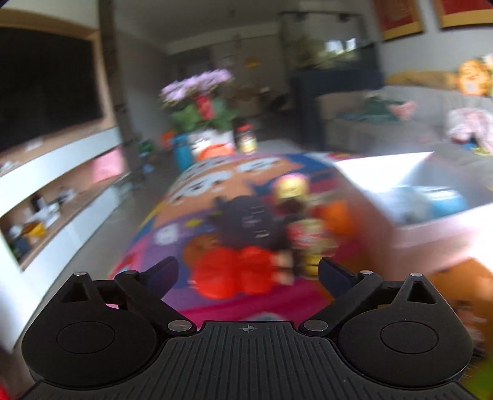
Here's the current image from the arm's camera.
To place the black plush at the blue pack, the robot would have to move it horizontally to the right in the image.
Given the location of the box at 431,234, the move that brings the black plush at 250,224 there in camera terms is 16.3 centimetres right, 0.7 centimetres down and 6.6 centimetres back.
The vertical direction in the picture that takes the blue pack to the red toy is down.
Moving the blue pack over to the red toy requires a horizontal shift in the frame to the left.
